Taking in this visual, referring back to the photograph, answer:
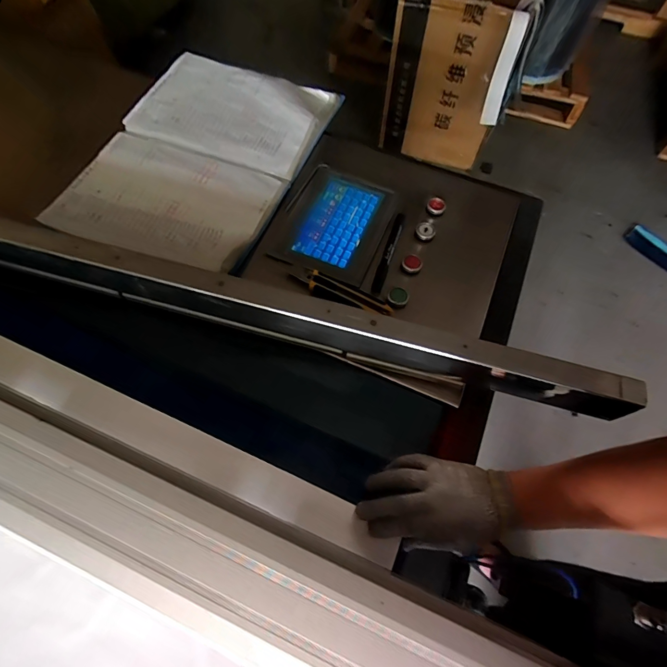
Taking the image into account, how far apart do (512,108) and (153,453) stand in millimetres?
1981

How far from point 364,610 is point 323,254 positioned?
16.57 inches

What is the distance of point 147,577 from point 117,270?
1.022 feet

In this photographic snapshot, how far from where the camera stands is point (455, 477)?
0.40 m

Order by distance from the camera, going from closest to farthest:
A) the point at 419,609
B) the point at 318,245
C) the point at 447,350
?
the point at 419,609
the point at 447,350
the point at 318,245

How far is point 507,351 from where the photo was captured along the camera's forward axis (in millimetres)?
404

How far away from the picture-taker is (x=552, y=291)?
1350mm

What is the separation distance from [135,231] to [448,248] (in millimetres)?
456

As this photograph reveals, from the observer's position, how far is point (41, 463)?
0.31m

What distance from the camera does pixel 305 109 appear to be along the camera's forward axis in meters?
0.65

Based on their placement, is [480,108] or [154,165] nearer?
[154,165]

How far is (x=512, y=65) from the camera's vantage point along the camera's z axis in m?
1.35

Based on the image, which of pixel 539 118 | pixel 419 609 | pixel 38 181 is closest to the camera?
pixel 419 609

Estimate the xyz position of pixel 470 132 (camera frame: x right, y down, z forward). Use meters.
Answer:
(0.530, -0.777, 1.488)

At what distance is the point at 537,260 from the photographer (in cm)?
140.7

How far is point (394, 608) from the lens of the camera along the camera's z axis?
0.27 metres

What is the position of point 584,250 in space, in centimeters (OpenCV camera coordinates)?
(95.7, -31.7, 146.7)

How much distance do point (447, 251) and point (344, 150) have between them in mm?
258

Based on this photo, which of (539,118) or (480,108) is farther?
(539,118)

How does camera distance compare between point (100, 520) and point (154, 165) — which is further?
point (154, 165)

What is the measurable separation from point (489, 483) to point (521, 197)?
17.80 inches

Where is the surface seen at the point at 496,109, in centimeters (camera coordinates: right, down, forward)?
(58.6, -80.3, 138.0)

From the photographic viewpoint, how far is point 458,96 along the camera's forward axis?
142.4 centimetres
